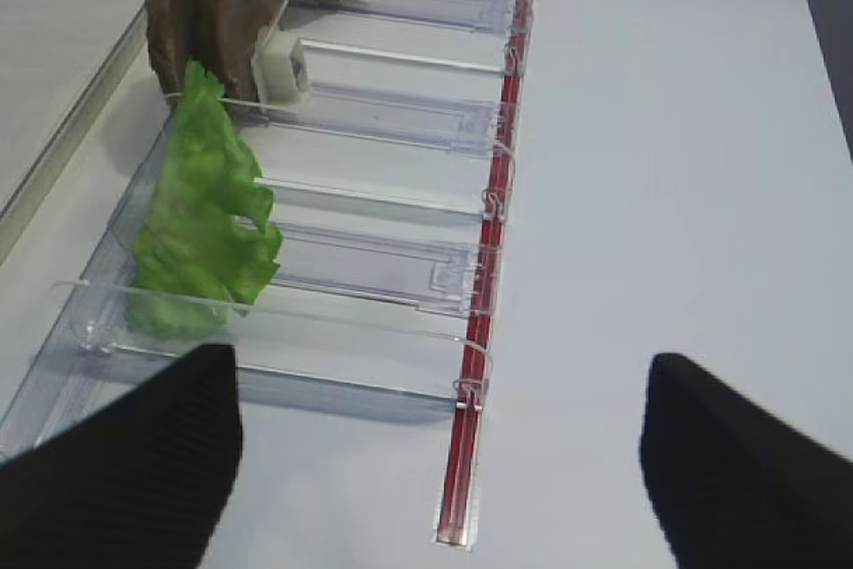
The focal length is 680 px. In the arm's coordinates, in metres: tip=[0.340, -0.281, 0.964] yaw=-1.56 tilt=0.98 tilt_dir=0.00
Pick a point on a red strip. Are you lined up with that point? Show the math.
Red strip: at (465, 432)
Where the gripper would land, going straight down: (444, 559)
Gap right in the picture ≈ 0.010 m
Gap up in the picture ≈ 0.050 m
Picture right, in the arm's axes = (cos(yaw), sin(yaw)) = (cos(-1.56), sin(-1.56)) = (0.011, -1.000)
Picture up, in the arm's axes = (-sin(yaw), cos(yaw)) = (1.000, 0.011)
Move = gap right × picture right + gap up × picture up = 0.010 × (0.011, -1.000) + 0.050 × (1.000, 0.011) = (0.050, -0.009) m
New position = tip + move = (0.340, -0.281) + (0.050, -0.009) = (0.390, -0.290) m
Length of the move = √(0.050² + (-0.009)²) = 0.051 m
Lined up (within 0.02 m)? 0.051 ≥ 0.02, so no
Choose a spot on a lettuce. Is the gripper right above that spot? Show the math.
Lettuce: at (193, 245)
Where the gripper would land, going straight down: (444, 559)
Gap right in the picture ≈ -0.103 m
Gap up in the picture ≈ 0.110 m
Picture right, in the arm's axes = (cos(yaw), sin(yaw)) = (cos(-1.56), sin(-1.56)) = (0.011, -1.000)
Picture up, in the arm's axes = (-sin(yaw), cos(yaw)) = (1.000, 0.011)
Move = gap right × picture right + gap up × picture up = -0.103 × (0.011, -1.000) + 0.110 × (1.000, 0.011) = (0.109, 0.104) m
New position = tip + move = (0.340, -0.281) + (0.109, 0.104) = (0.449, -0.177) m
Length of the move = √(0.109² + 0.104²) = 0.151 m
Lined up (within 0.02 m)? 0.151 ≥ 0.02, so no
